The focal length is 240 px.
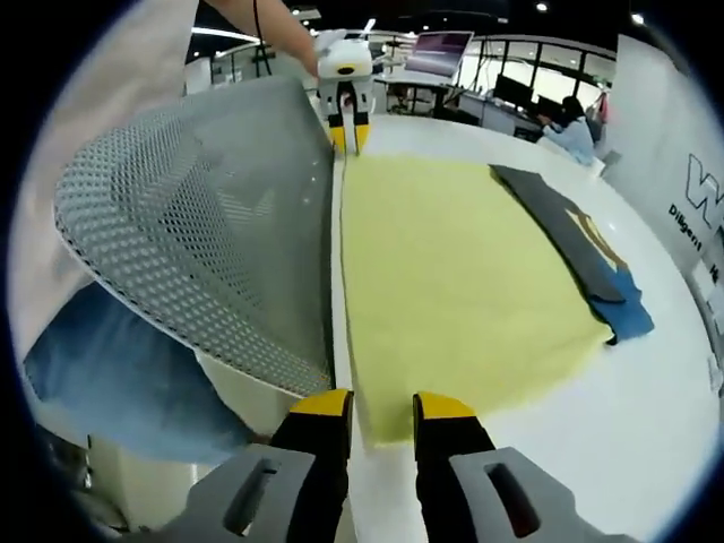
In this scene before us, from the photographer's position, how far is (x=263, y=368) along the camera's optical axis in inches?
3.63

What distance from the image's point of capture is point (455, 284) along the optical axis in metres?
0.186

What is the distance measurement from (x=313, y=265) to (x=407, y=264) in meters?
0.077

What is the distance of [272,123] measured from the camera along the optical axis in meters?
0.188

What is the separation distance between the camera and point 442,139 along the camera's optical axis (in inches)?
17.66

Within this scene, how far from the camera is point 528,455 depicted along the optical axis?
0.101 m

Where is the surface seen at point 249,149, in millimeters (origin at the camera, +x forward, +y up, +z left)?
(145, 102, 96)

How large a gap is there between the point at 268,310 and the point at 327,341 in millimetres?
57

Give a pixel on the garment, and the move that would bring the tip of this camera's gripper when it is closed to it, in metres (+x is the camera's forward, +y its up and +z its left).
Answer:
(458,283), offset (0.060, 0.055, -0.057)

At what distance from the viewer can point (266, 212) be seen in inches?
5.85

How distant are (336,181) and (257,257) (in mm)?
204

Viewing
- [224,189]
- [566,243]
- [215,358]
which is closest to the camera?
[215,358]

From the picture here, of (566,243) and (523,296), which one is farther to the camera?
(566,243)

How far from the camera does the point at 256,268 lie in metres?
0.119

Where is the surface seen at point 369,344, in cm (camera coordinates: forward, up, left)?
(15.0, -3.9, 0.3)

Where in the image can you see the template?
[583,255]

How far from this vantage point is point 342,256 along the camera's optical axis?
7.89 inches

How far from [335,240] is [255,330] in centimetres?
13.4

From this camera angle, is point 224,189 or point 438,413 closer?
point 438,413
